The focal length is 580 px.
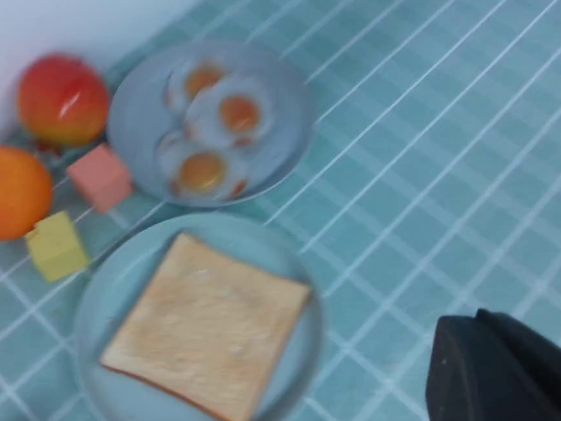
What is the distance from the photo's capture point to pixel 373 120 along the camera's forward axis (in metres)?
0.57

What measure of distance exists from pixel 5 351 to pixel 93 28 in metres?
0.29

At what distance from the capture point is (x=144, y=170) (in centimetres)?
51.8

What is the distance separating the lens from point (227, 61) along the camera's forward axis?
1.935 ft

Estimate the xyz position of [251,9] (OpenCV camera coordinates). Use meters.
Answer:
(-0.032, -0.221, 0.645)

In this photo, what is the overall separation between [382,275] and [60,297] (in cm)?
26.0

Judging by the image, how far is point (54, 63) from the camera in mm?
482

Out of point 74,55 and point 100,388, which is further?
point 74,55

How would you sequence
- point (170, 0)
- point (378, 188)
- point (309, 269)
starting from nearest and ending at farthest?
point (309, 269)
point (378, 188)
point (170, 0)

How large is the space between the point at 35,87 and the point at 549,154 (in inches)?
18.00

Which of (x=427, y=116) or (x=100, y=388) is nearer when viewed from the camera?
(x=100, y=388)

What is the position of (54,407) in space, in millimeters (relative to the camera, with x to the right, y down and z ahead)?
(-162, 141, 413)

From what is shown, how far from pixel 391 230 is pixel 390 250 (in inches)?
0.75

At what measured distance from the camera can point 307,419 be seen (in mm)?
422

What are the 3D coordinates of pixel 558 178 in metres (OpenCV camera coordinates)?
(0.249, -0.029, 0.545)

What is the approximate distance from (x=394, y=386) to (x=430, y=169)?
0.20 metres

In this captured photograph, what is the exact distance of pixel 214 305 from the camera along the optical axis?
440mm

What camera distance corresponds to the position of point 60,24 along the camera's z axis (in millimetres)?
497

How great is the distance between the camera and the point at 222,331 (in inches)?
16.94

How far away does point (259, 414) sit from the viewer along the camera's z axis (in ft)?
1.37

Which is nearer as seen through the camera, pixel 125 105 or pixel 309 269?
pixel 309 269

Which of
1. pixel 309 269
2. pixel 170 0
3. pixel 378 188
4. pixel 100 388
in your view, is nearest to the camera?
pixel 100 388

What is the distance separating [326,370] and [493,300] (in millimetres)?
148
